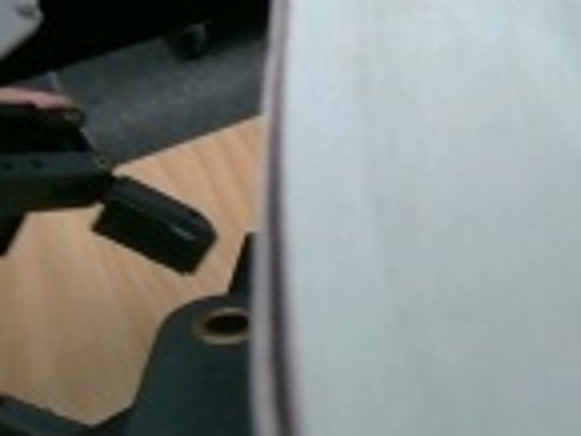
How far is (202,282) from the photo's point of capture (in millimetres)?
389

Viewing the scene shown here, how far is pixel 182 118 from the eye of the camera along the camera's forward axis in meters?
1.509

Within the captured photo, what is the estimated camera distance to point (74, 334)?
38.1cm

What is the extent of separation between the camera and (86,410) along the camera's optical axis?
1.148 feet

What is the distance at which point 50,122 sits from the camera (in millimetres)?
309

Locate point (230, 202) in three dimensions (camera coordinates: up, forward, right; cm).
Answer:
(0.8, 42.6, -2.8)

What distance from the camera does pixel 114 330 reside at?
1.241 feet

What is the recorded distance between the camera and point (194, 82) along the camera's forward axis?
5.212ft

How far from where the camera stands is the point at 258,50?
5.360 ft

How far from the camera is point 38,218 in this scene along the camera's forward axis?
44.3 cm
